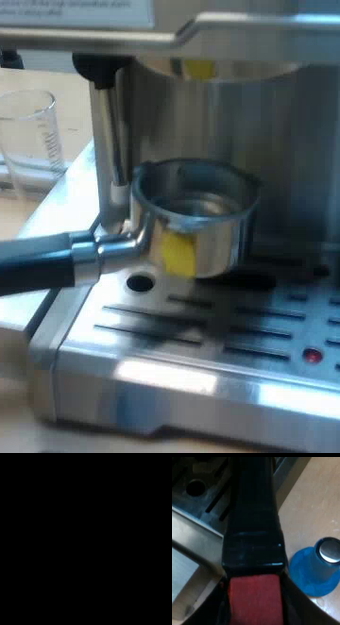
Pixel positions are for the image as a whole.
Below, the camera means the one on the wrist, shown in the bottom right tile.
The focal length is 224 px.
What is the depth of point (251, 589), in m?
0.086
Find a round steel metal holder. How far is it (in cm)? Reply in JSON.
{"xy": [331, 550], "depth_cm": 17.3}
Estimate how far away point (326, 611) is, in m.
0.221
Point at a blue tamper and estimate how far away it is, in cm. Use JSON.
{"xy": [320, 565], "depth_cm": 17.8}
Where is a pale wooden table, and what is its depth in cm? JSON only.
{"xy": [323, 491], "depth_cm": 27.3}
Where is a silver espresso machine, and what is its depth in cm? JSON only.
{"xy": [194, 503], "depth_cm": 21.1}
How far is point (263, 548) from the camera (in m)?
0.090
